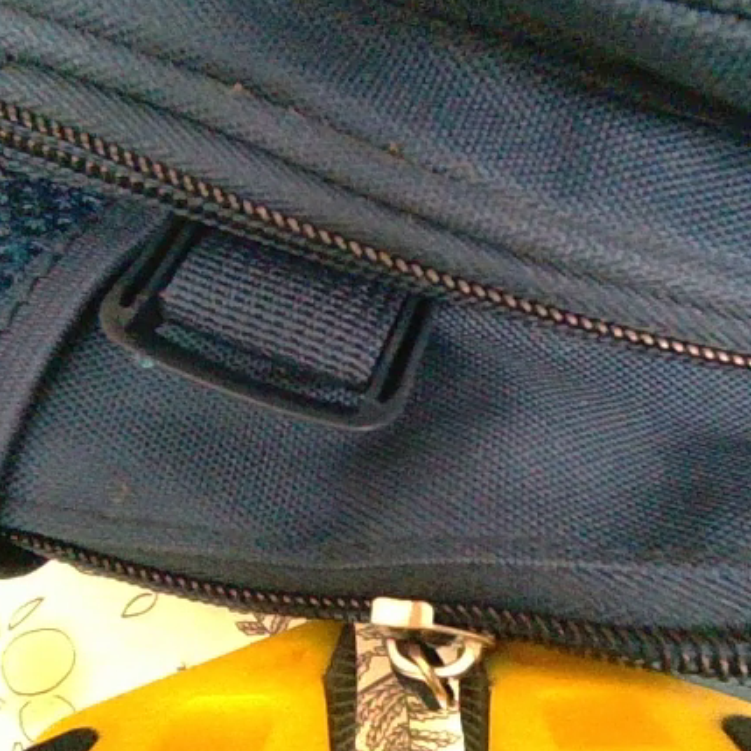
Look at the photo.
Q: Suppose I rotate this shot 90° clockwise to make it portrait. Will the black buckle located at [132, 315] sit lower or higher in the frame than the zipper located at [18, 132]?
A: Lower
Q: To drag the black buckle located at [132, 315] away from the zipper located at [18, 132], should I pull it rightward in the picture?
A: Yes
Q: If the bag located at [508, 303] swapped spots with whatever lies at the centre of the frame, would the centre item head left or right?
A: Right
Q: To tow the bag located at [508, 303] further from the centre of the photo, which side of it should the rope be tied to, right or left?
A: Right
